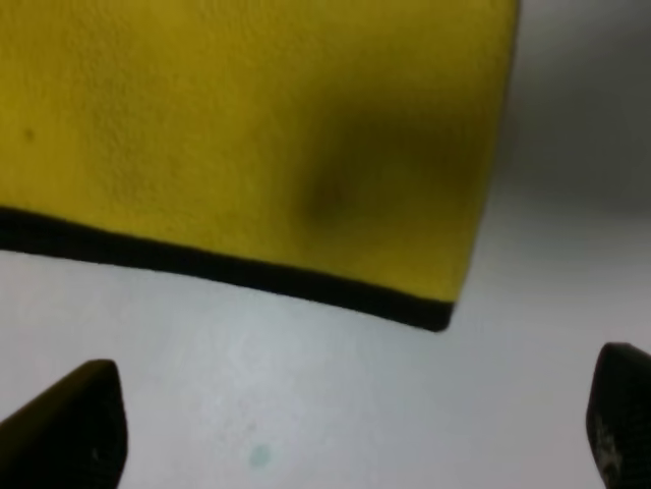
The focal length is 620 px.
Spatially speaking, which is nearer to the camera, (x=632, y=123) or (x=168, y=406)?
(x=632, y=123)

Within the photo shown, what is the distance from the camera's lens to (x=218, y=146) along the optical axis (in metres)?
0.182

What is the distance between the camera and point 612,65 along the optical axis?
0.556 feet

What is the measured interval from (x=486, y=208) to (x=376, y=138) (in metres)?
0.038

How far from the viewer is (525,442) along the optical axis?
19.1cm

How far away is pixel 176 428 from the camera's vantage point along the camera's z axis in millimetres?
209

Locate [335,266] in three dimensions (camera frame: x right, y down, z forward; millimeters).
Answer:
(3, 8, 190)

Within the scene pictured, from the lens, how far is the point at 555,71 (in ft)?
0.565

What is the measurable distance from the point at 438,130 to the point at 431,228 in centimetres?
2.8

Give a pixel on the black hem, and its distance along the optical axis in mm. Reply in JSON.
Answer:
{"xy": [203, 267], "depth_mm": 198}

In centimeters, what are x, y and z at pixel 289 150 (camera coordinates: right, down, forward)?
(-1.0, -2.6, 17.9)

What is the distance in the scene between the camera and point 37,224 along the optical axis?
20.2cm

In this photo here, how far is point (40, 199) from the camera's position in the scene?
198mm

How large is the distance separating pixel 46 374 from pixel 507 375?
15.2 cm

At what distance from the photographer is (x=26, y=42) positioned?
7.38 inches

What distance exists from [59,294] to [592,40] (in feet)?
0.591
